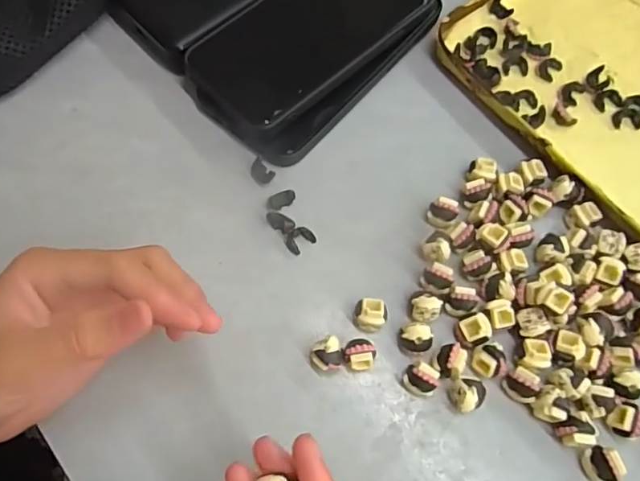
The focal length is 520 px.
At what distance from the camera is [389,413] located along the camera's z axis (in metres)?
0.258

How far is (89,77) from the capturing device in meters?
0.332

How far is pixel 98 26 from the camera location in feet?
1.123

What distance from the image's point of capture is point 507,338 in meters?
0.277

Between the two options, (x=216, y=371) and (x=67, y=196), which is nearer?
(x=216, y=371)

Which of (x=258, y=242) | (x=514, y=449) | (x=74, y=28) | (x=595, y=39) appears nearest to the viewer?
(x=514, y=449)

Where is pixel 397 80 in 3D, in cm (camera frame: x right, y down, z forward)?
(5.0, -10.3, 33.7)

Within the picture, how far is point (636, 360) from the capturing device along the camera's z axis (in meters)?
0.264

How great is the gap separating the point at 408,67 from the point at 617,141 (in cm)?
13.6

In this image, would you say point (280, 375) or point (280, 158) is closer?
point (280, 375)

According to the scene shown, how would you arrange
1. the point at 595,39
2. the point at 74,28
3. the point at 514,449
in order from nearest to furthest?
the point at 514,449
the point at 74,28
the point at 595,39

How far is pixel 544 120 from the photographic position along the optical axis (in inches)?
12.63

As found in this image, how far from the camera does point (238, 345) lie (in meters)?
0.269

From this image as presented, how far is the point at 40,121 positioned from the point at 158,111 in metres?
0.073

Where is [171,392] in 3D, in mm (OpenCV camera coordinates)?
(-74, 76, 256)

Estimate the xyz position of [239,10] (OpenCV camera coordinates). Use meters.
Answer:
(-0.051, -0.146, 0.327)

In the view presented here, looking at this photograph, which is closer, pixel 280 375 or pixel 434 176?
pixel 280 375

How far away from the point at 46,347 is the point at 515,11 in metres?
0.343

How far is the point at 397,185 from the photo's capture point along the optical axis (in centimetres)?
30.7

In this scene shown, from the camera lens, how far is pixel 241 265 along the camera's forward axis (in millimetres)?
285

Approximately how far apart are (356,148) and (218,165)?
8.4cm

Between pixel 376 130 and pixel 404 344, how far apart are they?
132mm

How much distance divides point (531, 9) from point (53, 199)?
13.16 inches
